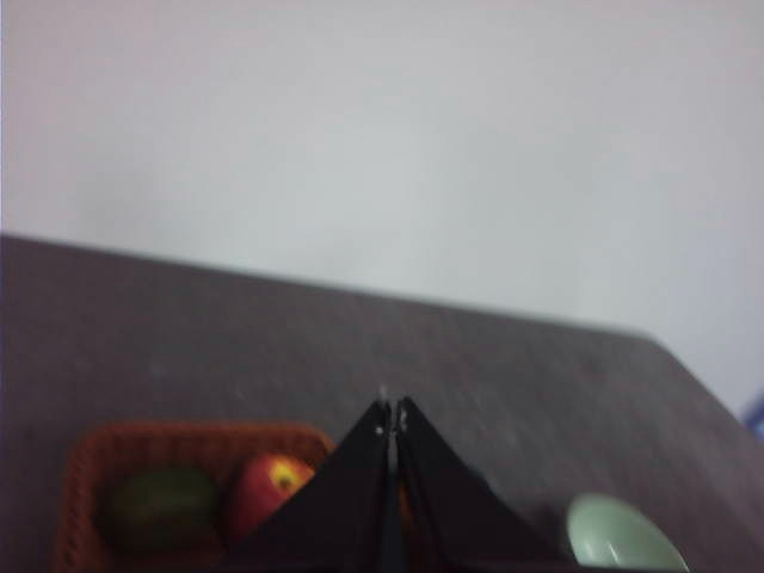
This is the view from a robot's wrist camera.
Question: If every pixel's x were replaced by width minus x, which side would the avocado land on, right or left?
A: left
B: right
Answer: B

Question: To find the avocado in a copy of this photo rotated 180 degrees, should you look on the right or left?
A: left
B: right
Answer: B

